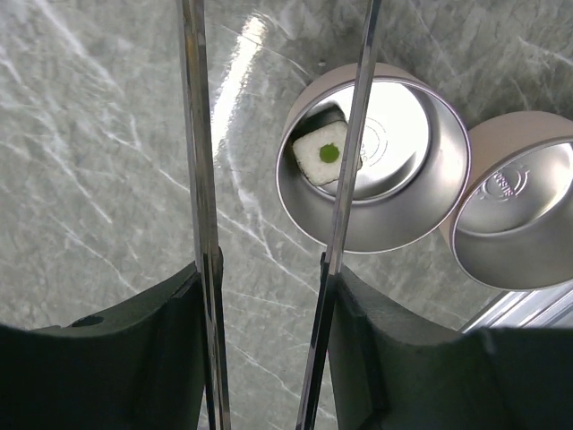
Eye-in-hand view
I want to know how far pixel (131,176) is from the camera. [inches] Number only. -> 11.6
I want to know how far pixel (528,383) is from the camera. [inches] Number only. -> 1.2
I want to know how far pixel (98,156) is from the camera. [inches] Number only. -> 11.2
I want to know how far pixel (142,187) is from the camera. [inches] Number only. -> 11.8
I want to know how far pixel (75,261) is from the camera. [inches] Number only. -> 13.7
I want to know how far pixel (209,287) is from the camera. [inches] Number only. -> 4.8
